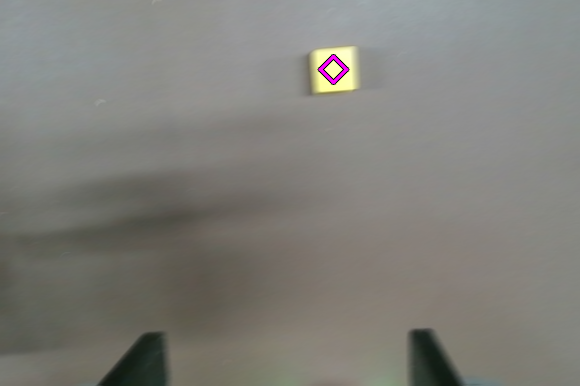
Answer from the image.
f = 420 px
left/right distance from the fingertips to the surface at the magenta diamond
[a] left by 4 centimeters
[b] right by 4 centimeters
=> [b] right by 4 centimeters
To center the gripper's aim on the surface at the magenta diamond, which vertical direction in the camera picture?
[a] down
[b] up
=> [b] up
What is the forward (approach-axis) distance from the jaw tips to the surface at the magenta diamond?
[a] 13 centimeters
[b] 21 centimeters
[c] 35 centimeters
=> [c] 35 centimeters
